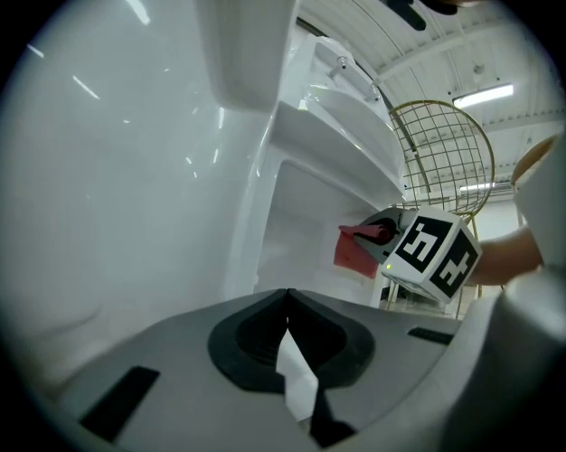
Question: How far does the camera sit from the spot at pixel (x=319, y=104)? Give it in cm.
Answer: 11.7 centimeters

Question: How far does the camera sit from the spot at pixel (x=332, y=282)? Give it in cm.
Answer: 31.4 centimeters

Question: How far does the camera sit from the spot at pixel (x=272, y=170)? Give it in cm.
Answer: 13.8 centimeters

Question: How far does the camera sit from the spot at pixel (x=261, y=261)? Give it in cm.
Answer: 29.7 centimeters

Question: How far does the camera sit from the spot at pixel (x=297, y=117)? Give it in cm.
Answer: 11.8 centimeters

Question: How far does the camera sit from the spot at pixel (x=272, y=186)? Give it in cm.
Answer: 13.8 centimeters

